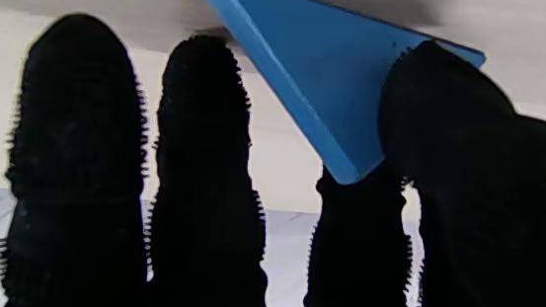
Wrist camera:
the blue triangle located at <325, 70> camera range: 95 mm
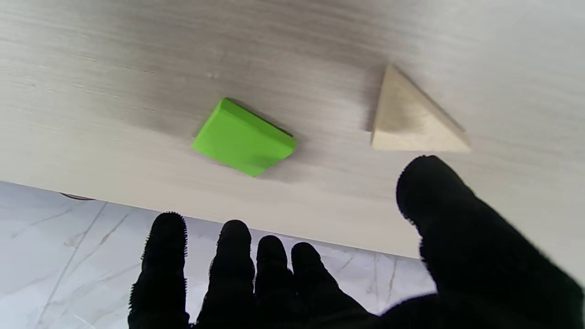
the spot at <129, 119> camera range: 153 mm
